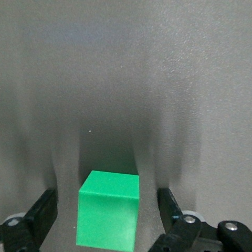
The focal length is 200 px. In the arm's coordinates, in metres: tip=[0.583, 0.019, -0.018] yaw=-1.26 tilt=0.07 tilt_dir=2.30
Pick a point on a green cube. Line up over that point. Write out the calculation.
Green cube: at (109, 214)
Spot straight below the gripper: (108, 205)
Error right in the image ≈ 0.007 m
Error up in the image ≈ 0.018 m, after correcting for the viewing angle (in raw pixels, the point is below the landing spot)
Image right, in the arm's axes = (cos(yaw), sin(yaw)) = (cos(-1.26), sin(-1.26)) = (0.306, -0.952)
Image up, in the arm's axes = (-sin(yaw), cos(yaw)) = (0.952, 0.306)
Move = error right × image right + error up × image up = 0.007 × (0.306, -0.952) + 0.018 × (0.952, 0.306) = (0.019, -0.001) m
Target = tip + move = (0.583, 0.019) + (0.019, -0.001) = (0.602, 0.018) m
Distance to move = √(0.019² + (-0.001)²) = 0.019 m
Already lined up (within 0.02 m)? 0.019 < 0.02, so yes
